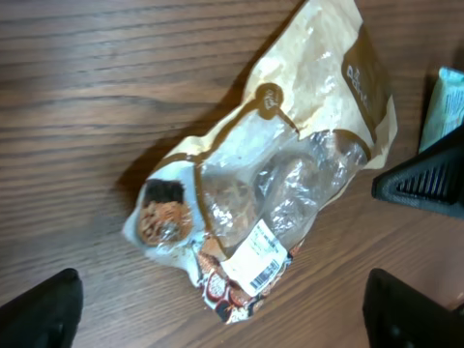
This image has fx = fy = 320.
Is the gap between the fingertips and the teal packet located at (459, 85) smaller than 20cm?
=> No.
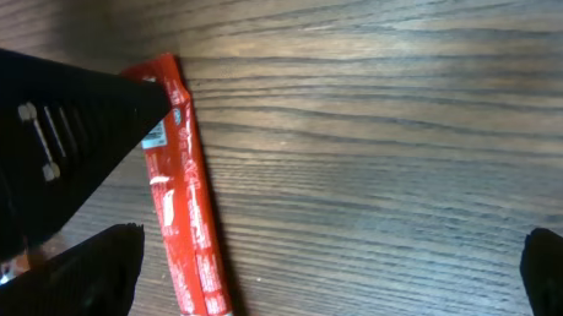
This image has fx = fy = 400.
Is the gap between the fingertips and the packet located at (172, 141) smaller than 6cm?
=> No.
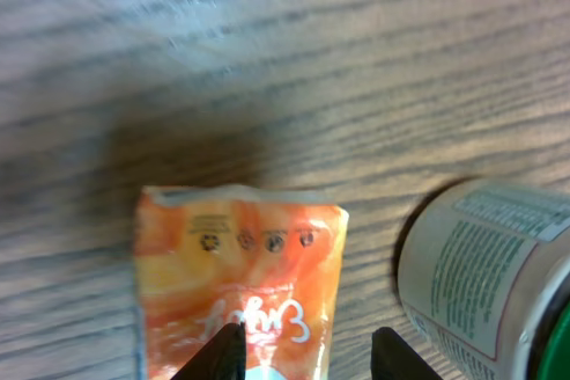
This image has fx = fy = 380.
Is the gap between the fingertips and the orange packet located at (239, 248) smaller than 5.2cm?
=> Yes.
